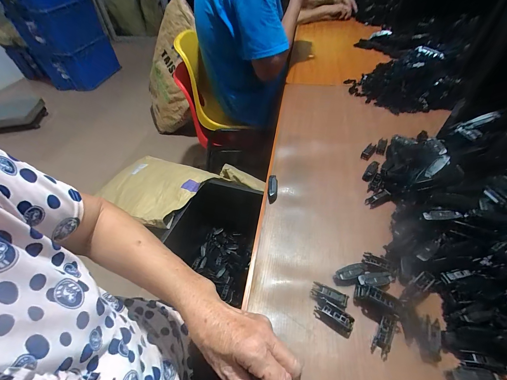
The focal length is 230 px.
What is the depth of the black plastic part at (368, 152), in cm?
52.7
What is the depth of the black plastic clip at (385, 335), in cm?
29.2
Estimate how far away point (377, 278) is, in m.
0.32
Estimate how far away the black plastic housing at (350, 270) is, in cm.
34.3
